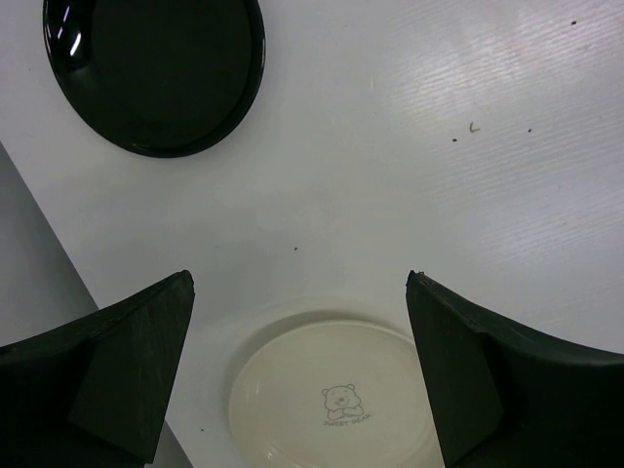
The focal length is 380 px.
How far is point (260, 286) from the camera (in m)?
0.318
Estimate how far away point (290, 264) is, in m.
0.310
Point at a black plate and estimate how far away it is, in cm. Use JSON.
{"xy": [161, 75], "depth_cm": 26.5}
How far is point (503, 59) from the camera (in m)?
0.256
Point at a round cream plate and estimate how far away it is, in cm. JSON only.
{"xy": [330, 395], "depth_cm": 34.5}
